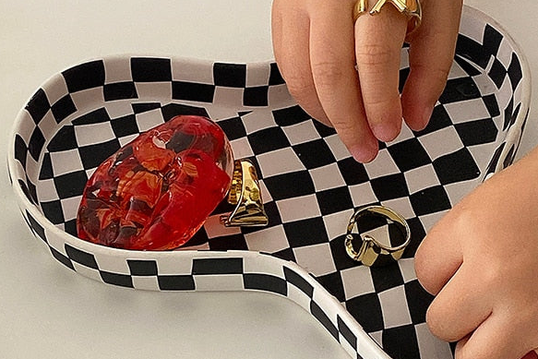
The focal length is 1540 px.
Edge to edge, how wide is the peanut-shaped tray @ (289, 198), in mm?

around 140mm

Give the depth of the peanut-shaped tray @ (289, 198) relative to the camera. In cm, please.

around 50.4cm

